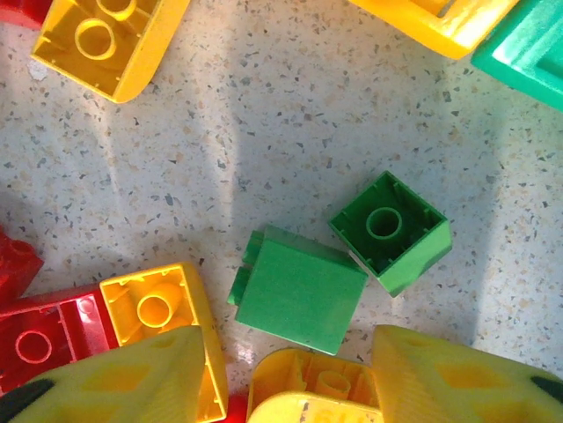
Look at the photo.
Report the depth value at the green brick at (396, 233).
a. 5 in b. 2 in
a.
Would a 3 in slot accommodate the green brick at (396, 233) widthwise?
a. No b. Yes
b.
